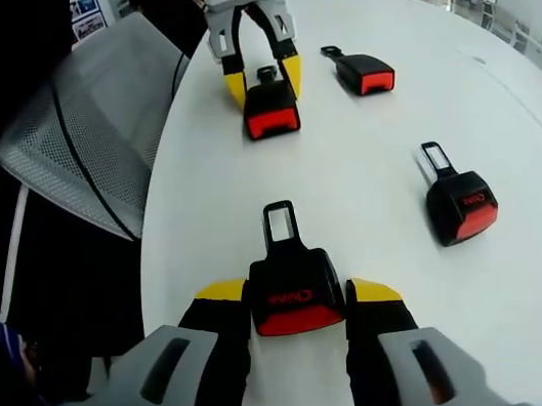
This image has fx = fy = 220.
Euclidean distance the surface at (391, 42) to the surface at (459, 219) = 0.378 m
Euclidean the surface at (305, 290)–the surface at (394, 185) = 0.107 m
the surface at (391, 42)/the surface at (464, 158) closer to camera = The surface at (464, 158)
distance from camera to the surface at (360, 105) = 0.201 m
the surface at (394, 185) distance from lens = 0.148 m
nearest pick (the surface at (459, 219), the surface at (217, 130)) = The surface at (459, 219)
depth of the surface at (305, 290) = 0.106 m
